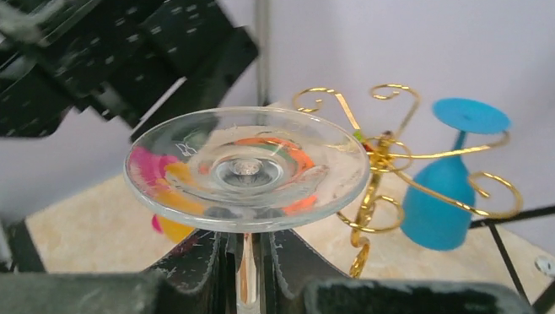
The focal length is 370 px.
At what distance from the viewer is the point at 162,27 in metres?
0.19

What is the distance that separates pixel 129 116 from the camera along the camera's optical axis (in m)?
0.21

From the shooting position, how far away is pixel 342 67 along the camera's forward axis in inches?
33.56

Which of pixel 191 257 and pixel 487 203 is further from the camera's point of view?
pixel 487 203

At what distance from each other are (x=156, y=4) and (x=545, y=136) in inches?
25.69

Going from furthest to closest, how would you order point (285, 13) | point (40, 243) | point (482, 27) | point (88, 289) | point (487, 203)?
1. point (285, 13)
2. point (487, 203)
3. point (40, 243)
4. point (482, 27)
5. point (88, 289)

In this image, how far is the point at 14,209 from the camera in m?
0.75

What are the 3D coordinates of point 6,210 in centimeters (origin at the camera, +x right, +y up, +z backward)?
(-57.7, -11.4, -74.1)

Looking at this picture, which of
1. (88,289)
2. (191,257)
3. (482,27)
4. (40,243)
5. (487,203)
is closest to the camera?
(88,289)

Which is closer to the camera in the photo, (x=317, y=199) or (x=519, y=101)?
(x=317, y=199)

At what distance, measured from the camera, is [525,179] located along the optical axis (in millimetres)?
663

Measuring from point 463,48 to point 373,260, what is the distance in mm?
401

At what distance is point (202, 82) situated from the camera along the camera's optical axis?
196 mm

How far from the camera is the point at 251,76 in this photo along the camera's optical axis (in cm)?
104.7

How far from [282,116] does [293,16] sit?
2.714ft

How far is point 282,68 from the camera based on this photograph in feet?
3.30

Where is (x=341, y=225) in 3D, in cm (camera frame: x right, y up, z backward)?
(12.2, -13.3, -71.6)

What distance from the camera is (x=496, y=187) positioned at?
706mm

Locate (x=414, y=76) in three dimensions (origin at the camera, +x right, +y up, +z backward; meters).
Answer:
(0.269, 0.159, -0.731)

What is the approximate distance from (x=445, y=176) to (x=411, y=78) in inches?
14.73

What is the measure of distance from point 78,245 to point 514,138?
80.9 cm

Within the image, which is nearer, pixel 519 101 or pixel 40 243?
pixel 519 101

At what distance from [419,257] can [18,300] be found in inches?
27.90
